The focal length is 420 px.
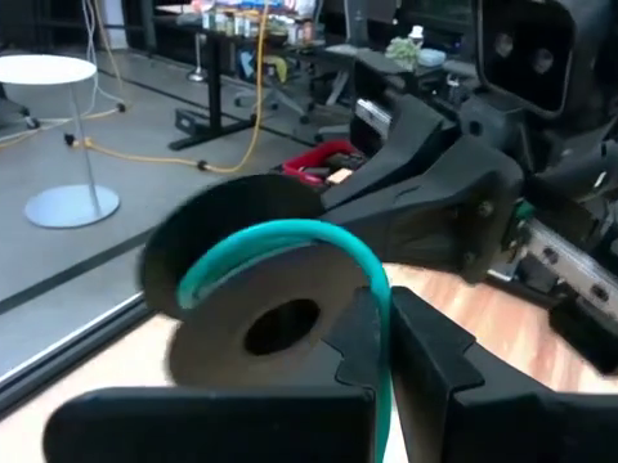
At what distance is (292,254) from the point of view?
0.368 feet

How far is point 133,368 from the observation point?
0.415 metres

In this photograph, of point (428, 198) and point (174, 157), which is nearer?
point (428, 198)

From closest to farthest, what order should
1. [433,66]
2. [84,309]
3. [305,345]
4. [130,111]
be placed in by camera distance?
[305,345], [84,309], [433,66], [130,111]

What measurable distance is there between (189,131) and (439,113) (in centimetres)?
321.7

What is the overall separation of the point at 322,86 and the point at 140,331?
129.81 inches

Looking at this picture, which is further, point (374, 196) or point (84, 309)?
point (84, 309)

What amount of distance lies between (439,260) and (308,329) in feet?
0.225

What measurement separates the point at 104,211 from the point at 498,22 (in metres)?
2.255

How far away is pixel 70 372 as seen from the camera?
0.403 meters

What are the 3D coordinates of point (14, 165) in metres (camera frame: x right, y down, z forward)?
(-1.668, -0.377, 2.459)

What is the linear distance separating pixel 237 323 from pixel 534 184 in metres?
0.120

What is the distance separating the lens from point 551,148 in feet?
0.516

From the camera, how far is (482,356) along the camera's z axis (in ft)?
0.212

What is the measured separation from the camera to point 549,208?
0.150 metres

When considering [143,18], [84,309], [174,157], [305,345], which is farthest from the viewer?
[143,18]

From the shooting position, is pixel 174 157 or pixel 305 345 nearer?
pixel 305 345

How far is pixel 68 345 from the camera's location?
1.337ft

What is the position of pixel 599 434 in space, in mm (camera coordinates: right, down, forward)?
(24, 17, 33)

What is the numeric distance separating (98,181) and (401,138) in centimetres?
255.8

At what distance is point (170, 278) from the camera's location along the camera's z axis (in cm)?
12.4

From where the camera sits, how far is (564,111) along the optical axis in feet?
0.486

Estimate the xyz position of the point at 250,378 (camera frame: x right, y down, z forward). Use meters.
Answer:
(-0.019, 0.048, 0.135)
